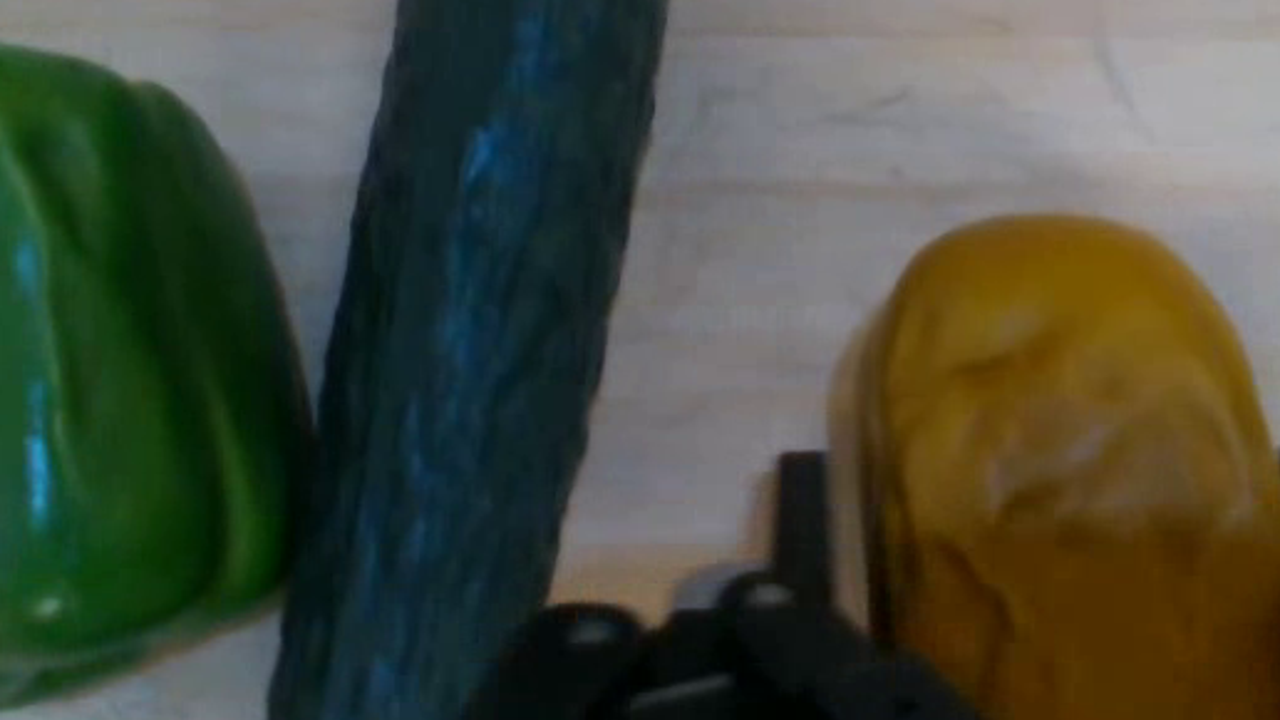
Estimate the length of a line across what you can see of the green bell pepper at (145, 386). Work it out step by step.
True size ≈ 7.8 cm
Opposite edges: (145, 83), (145, 656)
Size in the image = 656 - 83 = 573 px
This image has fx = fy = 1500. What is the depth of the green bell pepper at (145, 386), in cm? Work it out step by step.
Depth = focal length · true size / size in the image = 1500 · 7.8 / 573 = 20.4 cm
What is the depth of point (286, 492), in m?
0.212
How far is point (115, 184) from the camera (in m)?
0.196
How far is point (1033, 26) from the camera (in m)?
0.243
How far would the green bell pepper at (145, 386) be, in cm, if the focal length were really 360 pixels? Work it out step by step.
Depth = focal length · true size / size in the image = 360 · 7.8 / 573 = 4.9 cm
